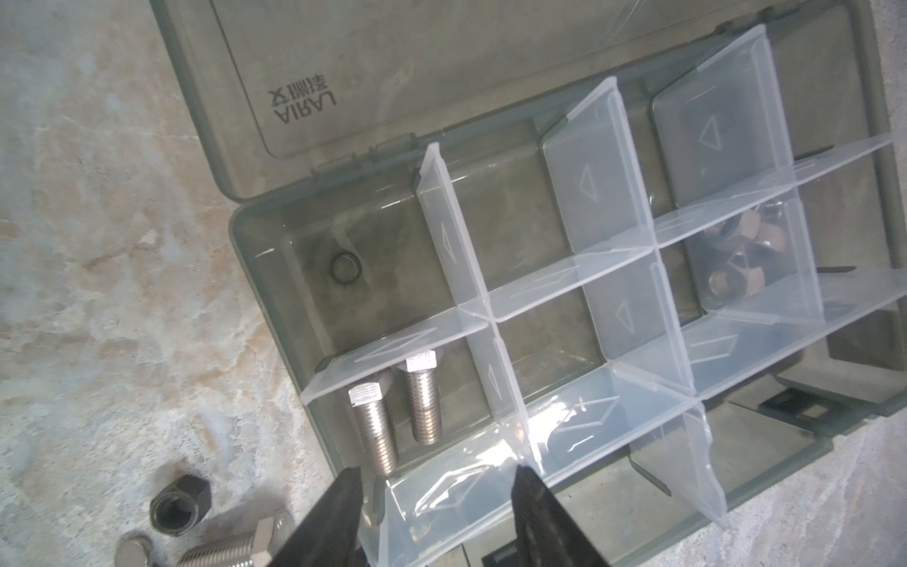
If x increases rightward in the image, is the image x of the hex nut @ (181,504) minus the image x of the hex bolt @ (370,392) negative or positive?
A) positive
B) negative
B
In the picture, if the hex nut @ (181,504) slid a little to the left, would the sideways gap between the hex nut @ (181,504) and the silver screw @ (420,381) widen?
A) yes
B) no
A
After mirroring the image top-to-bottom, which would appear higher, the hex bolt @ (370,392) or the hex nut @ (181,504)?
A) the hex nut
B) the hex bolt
A
